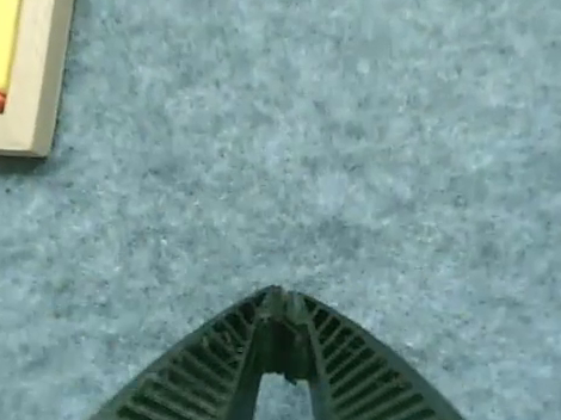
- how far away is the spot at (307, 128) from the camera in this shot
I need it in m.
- Looking through the camera, the spot at (307, 128) is about 0.141 metres away.
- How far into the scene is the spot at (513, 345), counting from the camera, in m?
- The spot at (513, 345) is at a depth of 0.124 metres.
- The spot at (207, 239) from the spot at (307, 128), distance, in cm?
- distance from the spot at (207, 239) to the spot at (307, 128) is roughly 3.9 centimetres
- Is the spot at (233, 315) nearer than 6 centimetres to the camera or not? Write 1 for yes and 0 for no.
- 0
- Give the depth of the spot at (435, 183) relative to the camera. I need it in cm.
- The spot at (435, 183) is at a depth of 13.3 centimetres.
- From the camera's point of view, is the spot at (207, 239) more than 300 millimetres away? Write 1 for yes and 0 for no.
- 0
